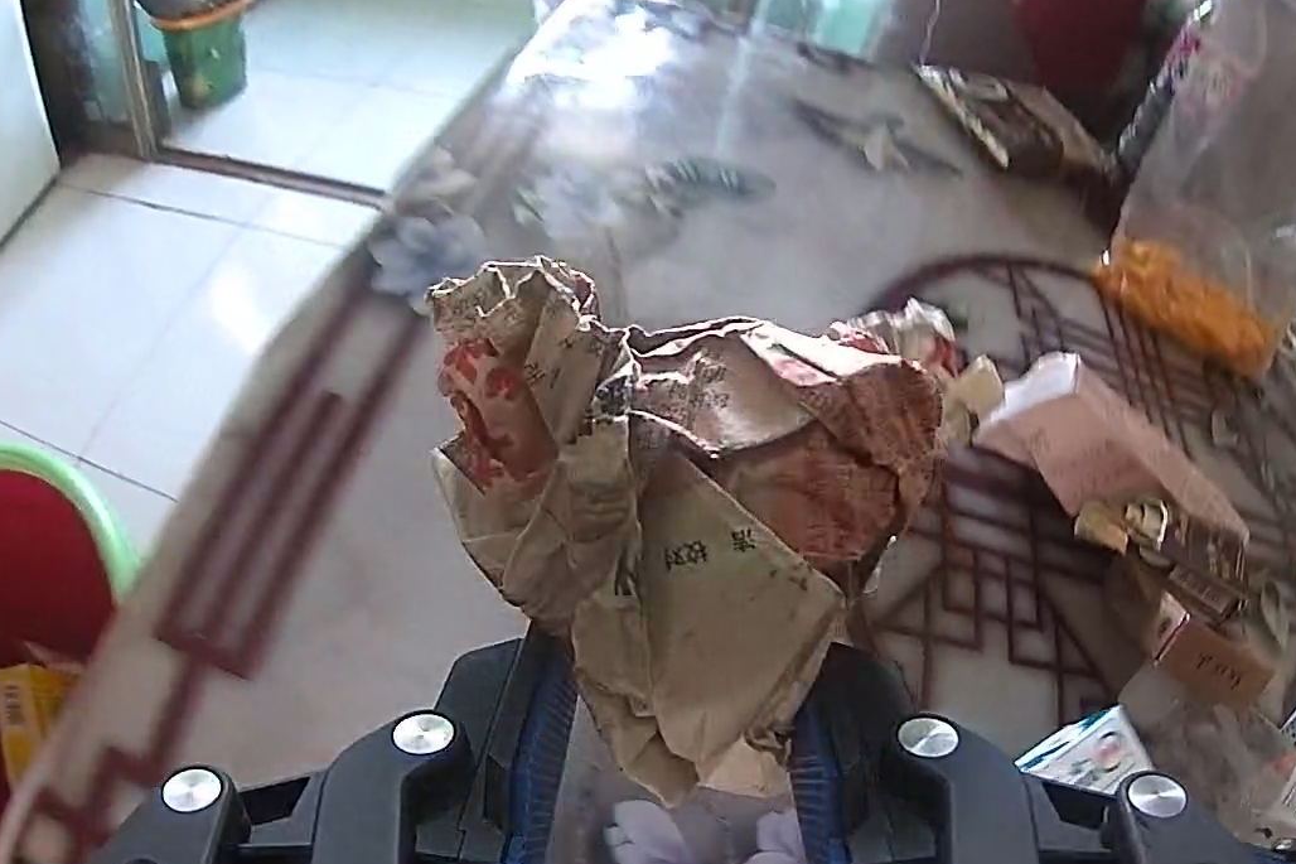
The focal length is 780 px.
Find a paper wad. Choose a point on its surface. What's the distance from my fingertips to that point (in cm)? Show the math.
Where the fingertips would meet: at (675, 603), depth ≈ 13.1 cm
Paper wad: at (672, 498), depth ≈ 8.4 cm
Ahead = object depth − fingertip depth = 8.4 − 13.1 = -4.7 cm
Right of the fingertips ≈ 0.0 cm
Down from the fingertips ≈ -2.4 cm
Straight-line distance = √(ahead² + right² + down²) = √((-4.7)² + 0.0² + (-2.4)²) = 5.3 cm
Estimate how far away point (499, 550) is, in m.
0.087
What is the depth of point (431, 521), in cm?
27.3
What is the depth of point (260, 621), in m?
0.232
